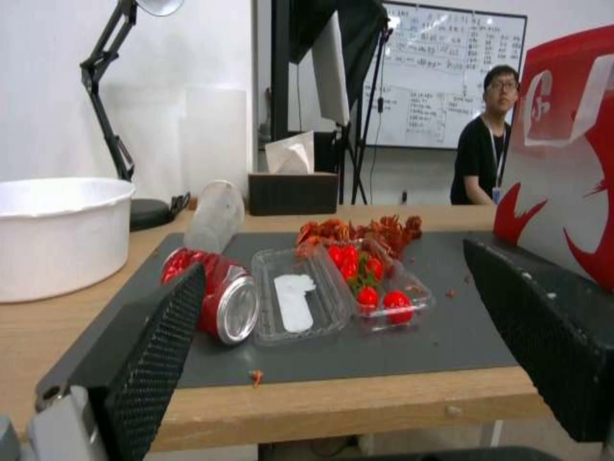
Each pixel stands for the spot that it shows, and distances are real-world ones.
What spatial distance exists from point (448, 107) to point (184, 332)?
3057 millimetres

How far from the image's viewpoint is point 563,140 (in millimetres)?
518

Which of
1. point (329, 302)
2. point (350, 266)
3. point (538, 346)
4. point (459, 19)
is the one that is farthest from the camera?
point (459, 19)

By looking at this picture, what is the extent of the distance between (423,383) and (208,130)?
68.4 cm

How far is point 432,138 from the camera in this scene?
2.779 meters

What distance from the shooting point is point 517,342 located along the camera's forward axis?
0.301 feet

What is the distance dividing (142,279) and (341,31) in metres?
1.185

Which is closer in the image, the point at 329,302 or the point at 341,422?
the point at 341,422

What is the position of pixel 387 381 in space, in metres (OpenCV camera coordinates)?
(0.076, 0.103, 0.291)

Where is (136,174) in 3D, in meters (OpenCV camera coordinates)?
(-0.460, -0.120, 0.844)

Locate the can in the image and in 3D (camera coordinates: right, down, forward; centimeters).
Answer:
(217, 300), at (-8.7, 5.0, 30.8)

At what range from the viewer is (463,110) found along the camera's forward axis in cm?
275.9

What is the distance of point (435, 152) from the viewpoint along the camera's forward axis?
2.981m

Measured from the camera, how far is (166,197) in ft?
2.831

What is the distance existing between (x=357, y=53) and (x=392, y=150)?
1614 mm

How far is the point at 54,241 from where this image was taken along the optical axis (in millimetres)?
385

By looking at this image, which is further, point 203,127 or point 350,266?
point 203,127

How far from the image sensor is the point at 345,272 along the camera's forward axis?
0.435 m
